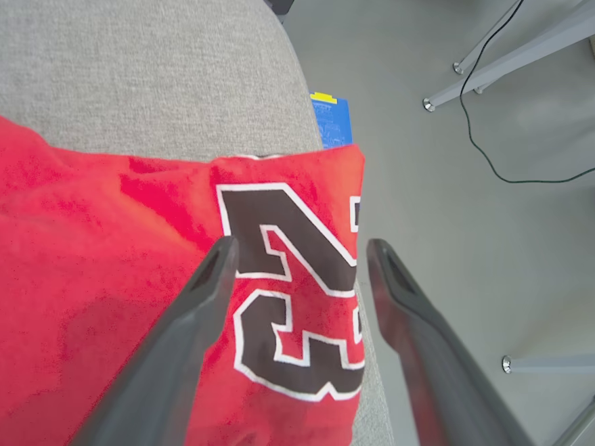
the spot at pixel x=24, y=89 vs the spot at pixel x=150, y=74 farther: The spot at pixel x=150, y=74.
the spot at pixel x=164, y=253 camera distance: 6.5 inches.
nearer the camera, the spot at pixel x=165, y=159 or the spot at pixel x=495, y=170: The spot at pixel x=165, y=159.
